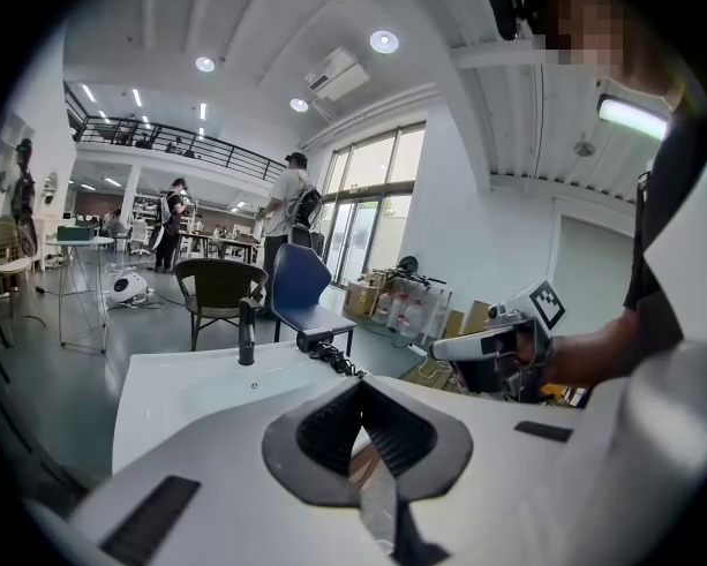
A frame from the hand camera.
In three-dimensional space, how far apart are the dryer at (321, 351) and pixel (451, 164)? (in metres) A rough figure will do.

3.5 m.

closest to cam between the faucet at (247, 332) and pixel (406, 268)?

The faucet at (247, 332).

Estimate the true distance between pixel (496, 380) and the faucet at (247, 332). (in metres) A rough figure will do.

0.4 m.

Judging from the image, how far is pixel (351, 303) from pixel (457, 149)? (in metres) A rough figure will do.

3.3 m.

need distance pixel (406, 268) to pixel (411, 131)
(in metres) A rough figure will do.

3.5 m.

Could you estimate how far the dryer at (321, 351) is from the camera? (in metres) A rough figure will do.

0.5 m.

